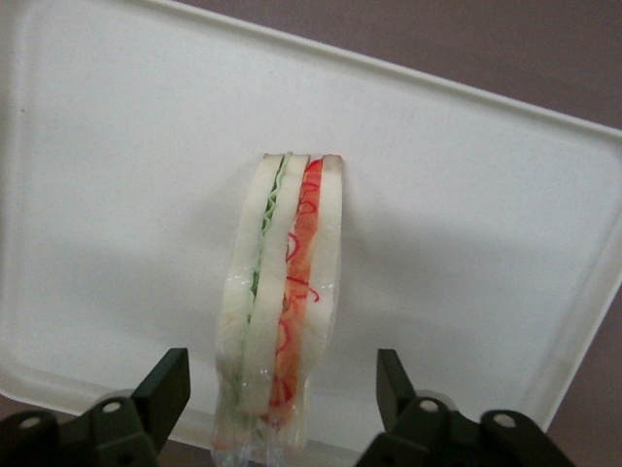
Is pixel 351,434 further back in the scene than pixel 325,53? yes
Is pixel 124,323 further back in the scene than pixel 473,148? yes
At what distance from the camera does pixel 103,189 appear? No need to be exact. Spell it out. twenty-three centimetres
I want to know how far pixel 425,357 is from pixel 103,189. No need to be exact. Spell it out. twenty-three centimetres
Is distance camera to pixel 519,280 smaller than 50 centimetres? yes
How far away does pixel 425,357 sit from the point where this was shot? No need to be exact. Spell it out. twenty-four centimetres
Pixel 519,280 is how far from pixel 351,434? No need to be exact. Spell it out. fifteen centimetres
